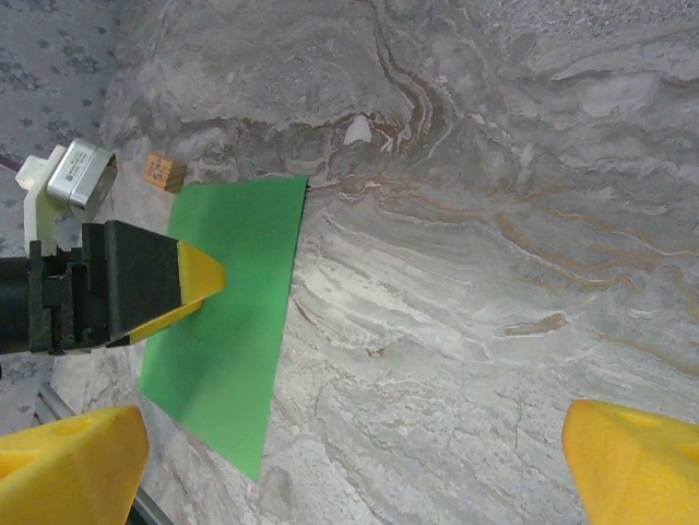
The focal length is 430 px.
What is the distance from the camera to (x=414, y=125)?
0.732ft

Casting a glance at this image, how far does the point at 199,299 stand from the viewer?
23.6 centimetres

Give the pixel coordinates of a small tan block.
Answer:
(164, 172)

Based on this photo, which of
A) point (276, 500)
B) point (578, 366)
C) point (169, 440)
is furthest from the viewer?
point (169, 440)

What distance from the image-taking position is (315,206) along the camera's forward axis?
0.267 meters

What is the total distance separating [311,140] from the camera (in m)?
0.279

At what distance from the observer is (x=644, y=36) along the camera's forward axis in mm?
156

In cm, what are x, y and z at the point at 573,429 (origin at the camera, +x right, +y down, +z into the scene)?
(4.8, 3.6, 9.1)

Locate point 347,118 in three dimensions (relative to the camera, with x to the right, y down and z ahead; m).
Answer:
(-0.002, -0.088, 0.259)

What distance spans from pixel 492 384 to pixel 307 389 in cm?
11.3

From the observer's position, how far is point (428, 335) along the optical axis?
0.199 metres

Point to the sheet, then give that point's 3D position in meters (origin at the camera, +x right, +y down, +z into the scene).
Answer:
[224, 328], at (-0.094, 0.049, 0.317)

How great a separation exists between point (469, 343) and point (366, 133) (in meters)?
0.132

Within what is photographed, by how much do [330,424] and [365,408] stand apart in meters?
0.027

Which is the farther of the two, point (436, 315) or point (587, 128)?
point (436, 315)

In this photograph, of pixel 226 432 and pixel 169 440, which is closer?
pixel 226 432

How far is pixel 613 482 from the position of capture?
7.8 centimetres

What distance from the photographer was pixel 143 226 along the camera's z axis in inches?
17.70

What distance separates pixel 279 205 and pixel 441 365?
0.160 metres
